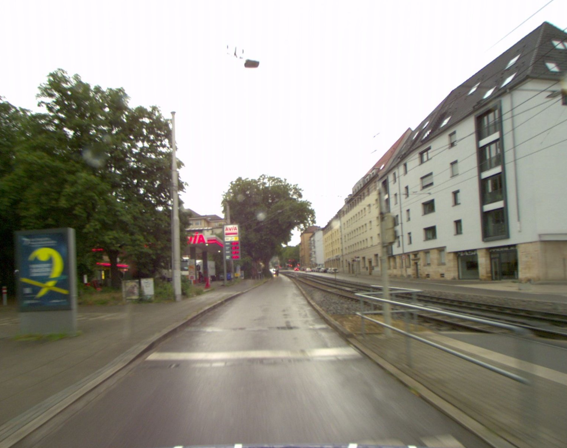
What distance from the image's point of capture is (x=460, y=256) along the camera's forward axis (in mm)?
38861

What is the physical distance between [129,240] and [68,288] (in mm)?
9699

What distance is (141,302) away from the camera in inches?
616

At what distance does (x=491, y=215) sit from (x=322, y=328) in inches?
1224

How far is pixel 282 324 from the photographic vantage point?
34.9 feet

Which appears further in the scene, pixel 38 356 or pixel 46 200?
pixel 46 200

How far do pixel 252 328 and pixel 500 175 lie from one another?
31983 millimetres

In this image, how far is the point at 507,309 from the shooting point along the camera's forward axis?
598 inches

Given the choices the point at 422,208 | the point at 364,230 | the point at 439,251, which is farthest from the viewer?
the point at 364,230

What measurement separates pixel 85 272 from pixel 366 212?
174ft

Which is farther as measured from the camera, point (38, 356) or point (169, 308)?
point (169, 308)

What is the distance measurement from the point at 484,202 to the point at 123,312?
3398cm

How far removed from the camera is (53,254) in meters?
7.33

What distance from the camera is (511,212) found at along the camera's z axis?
32.5 metres

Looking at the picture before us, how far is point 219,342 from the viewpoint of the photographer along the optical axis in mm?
7649

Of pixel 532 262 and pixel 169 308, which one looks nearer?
pixel 169 308

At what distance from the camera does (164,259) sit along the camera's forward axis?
72.5 feet

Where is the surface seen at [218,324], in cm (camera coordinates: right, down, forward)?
(-216, 322, 1038)

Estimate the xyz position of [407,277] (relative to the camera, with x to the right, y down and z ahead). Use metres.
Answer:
(16.47, 7.50, 48.59)

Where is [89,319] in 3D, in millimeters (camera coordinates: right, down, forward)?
(-6750, 3259, 10611)

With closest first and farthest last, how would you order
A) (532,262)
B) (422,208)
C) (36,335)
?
(36,335) → (532,262) → (422,208)

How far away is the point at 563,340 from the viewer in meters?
8.83

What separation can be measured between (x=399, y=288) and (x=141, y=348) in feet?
86.4
